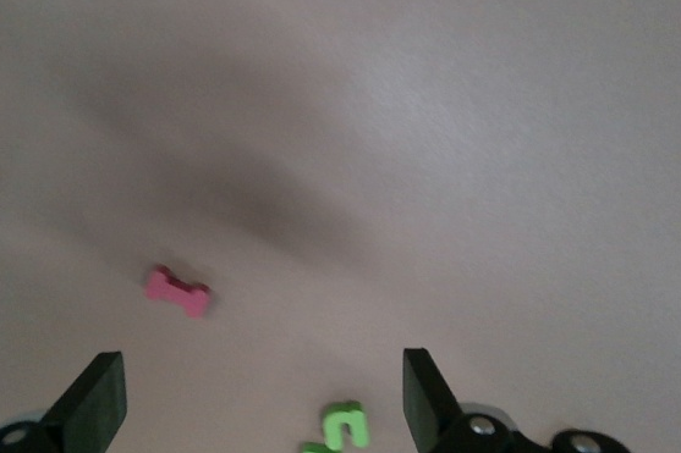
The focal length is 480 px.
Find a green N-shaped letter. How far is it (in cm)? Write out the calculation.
Position in the image: (340, 414)
Edge pixels: (323, 428), (365, 423)
Apparent size = √((365 - 323)² + (428 - 423)²) = 42 px
Real size ≈ 2.4 cm
Depth = focal length · real size / apparent size = 480 · 2.4 / 42 = 27.4 cm
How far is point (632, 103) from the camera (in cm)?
22.6
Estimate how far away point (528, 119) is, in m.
0.23
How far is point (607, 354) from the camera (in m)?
0.26
